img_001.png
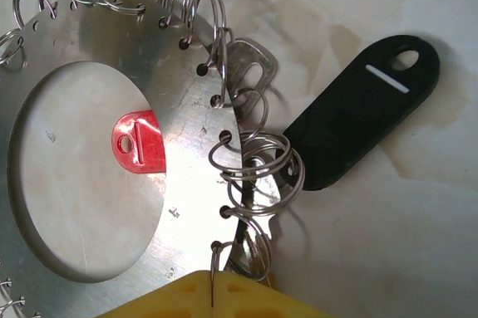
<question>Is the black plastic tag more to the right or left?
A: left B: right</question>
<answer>B</answer>
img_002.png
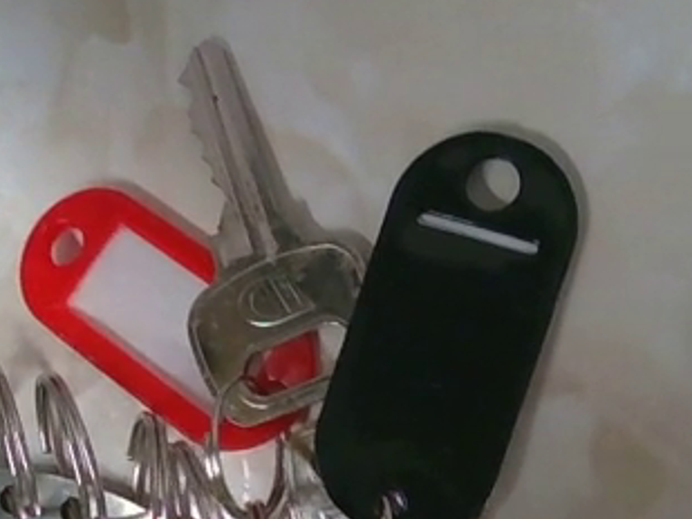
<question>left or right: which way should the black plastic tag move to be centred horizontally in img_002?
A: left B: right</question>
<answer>A</answer>
